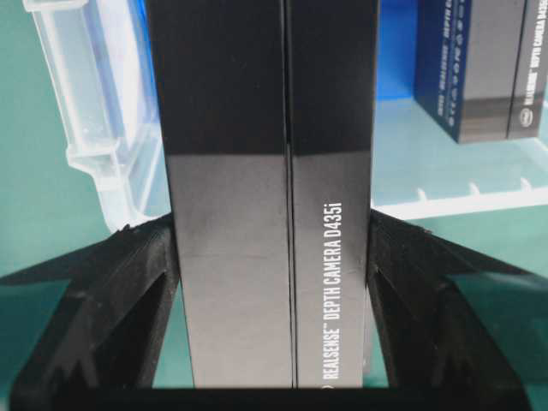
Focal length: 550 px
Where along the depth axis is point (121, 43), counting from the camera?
30.2 cm.
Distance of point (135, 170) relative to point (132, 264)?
19.7 cm.
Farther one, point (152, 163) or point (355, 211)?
Point (152, 163).
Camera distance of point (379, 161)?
34.7 cm.
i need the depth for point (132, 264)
12.2 cm.
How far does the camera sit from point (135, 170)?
31.2 cm.
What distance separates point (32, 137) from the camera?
41.9 cm.
